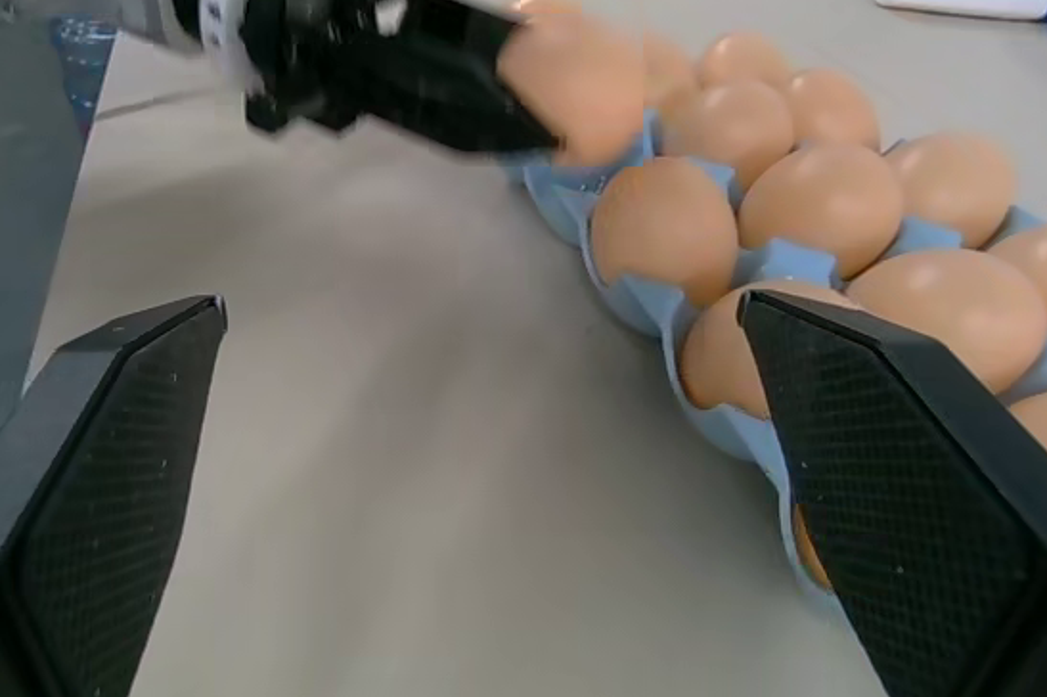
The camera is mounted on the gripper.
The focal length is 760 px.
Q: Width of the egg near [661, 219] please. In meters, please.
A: 0.040 meters
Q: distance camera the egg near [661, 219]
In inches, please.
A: 8.2 inches
